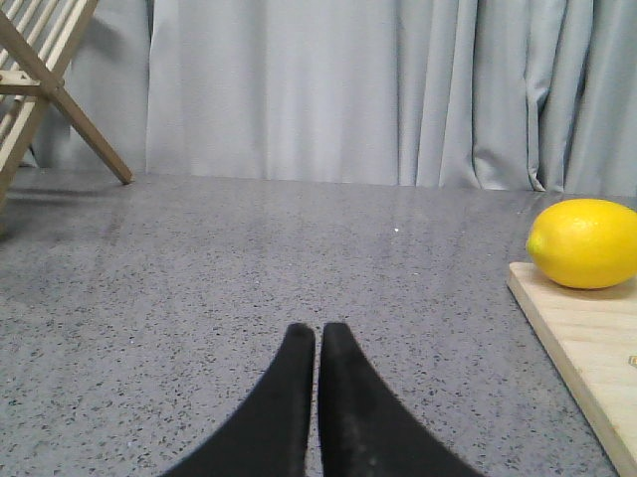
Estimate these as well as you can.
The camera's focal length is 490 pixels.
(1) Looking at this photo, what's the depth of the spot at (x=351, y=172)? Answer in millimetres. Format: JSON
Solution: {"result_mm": 723}
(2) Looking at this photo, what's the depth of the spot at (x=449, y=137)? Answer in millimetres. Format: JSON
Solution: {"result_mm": 687}
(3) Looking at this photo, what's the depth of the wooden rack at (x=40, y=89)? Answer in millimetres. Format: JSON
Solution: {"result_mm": 516}
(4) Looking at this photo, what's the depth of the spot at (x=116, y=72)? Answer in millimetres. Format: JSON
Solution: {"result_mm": 691}
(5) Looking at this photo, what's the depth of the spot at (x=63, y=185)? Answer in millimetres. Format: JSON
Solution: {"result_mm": 664}
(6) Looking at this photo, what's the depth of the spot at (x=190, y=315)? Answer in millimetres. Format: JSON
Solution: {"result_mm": 344}
